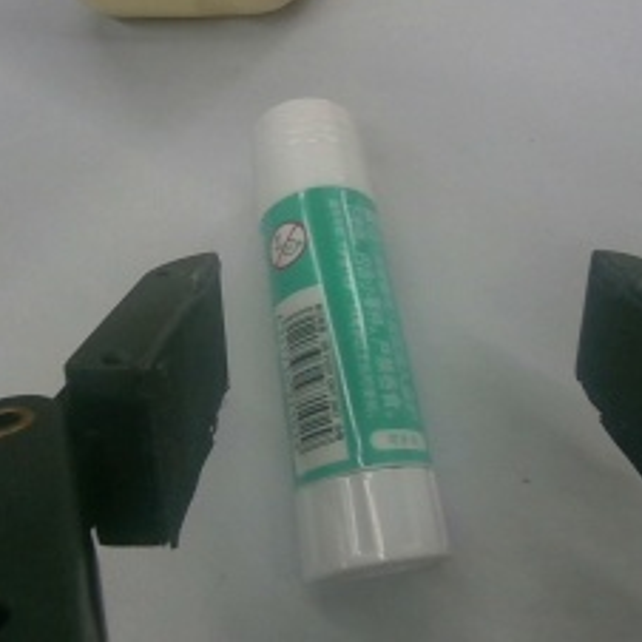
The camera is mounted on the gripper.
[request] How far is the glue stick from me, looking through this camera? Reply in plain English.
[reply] 9.6cm, roughly.
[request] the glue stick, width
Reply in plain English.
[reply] Best guess: 2.2cm.
